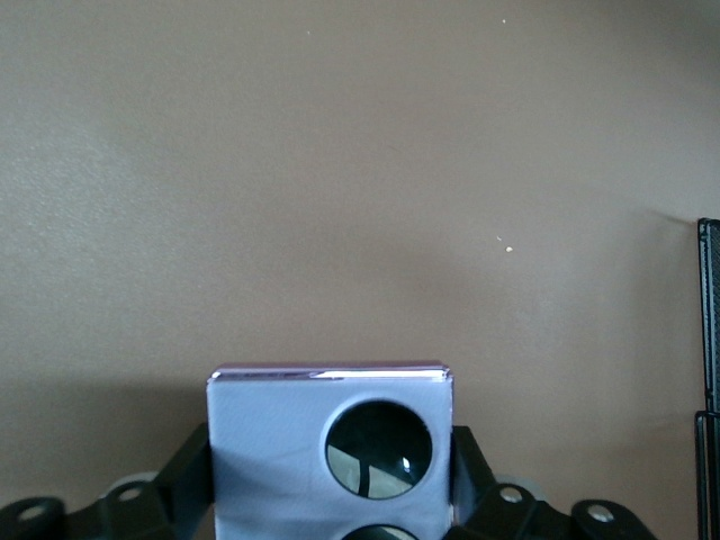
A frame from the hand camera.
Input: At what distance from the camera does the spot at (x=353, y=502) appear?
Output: Depth: 0.131 meters.
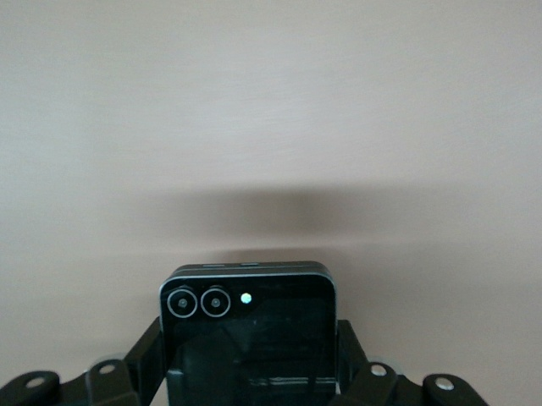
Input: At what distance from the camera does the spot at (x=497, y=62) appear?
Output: Depth: 0.183 meters.
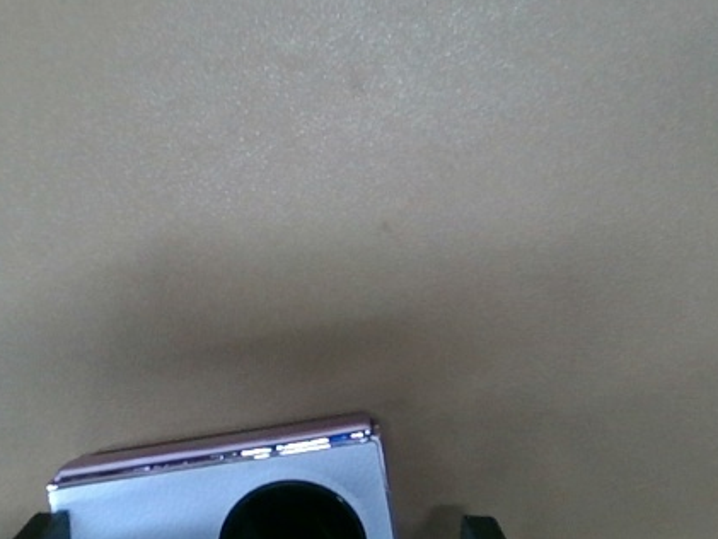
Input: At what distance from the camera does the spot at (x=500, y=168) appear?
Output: Depth: 0.150 meters.
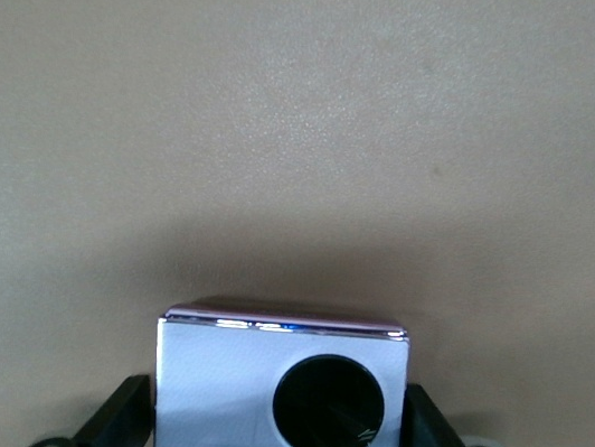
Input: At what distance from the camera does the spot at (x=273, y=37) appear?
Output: Depth: 0.132 meters.
